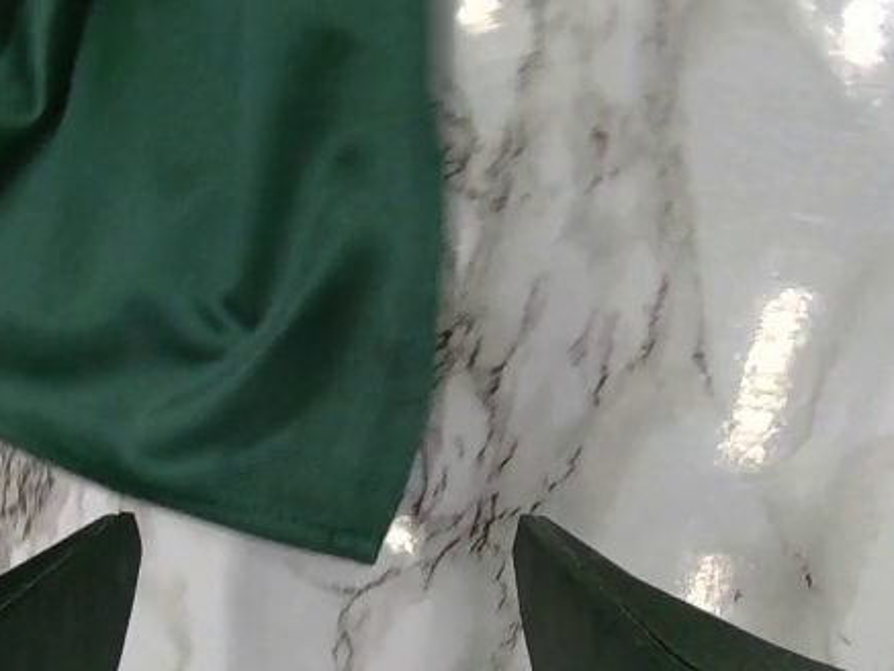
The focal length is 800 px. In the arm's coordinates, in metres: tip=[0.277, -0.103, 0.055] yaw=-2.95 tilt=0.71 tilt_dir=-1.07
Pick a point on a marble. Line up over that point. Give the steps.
Marble: pixel (725, 318)
Going straight down, the gripper lands at: (375, 484)
Gap right in the picture ~ 0.073 m
Gap up in the picture ~ 0.038 m
Picture right, in the arm's axes = (cos(yaw), sin(yaw)) = (cos(-2.95), sin(-2.95)) = (-0.982, -0.190)
Picture up, in the arm's axes = (-sin(yaw), cos(yaw)) = (0.190, -0.982)
Move = gap right * picture right + gap up * picture up = 0.073 * (-0.982, -0.190) + 0.038 * (0.190, -0.982) = (-0.064, -0.051) m
Target = tip + move = (0.277, -0.103) + (-0.064, -0.051) = (0.213, -0.154) m
Length of the move = sqrt((-0.064)**2 + (-0.051)**2) = 0.082 m
Already lined up (within 0.02 m)? 0.082 >= 0.02, so no
